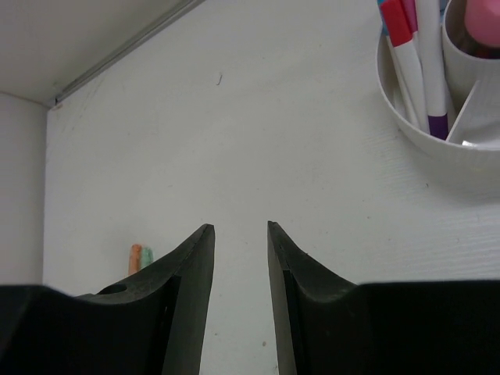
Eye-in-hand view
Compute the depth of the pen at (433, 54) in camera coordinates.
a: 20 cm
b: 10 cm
a: 20 cm
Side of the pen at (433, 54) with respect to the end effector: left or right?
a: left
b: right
b: right
